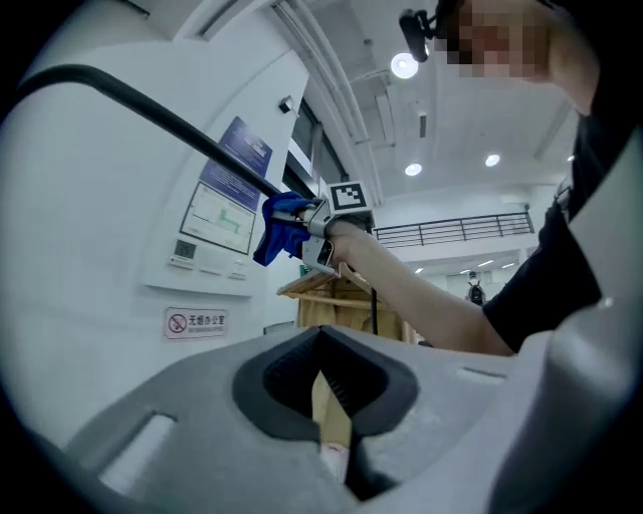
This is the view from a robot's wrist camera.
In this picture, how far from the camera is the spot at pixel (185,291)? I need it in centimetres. roughly 40.9 cm
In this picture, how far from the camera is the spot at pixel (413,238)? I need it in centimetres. roughly 469.2 cm
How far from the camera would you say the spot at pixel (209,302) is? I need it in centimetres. roughly 48.8 cm
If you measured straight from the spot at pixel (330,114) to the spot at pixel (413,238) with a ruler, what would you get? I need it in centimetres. roughly 435.8 cm
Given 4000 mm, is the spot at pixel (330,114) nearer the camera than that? yes
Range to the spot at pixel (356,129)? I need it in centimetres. roughly 287.3 cm
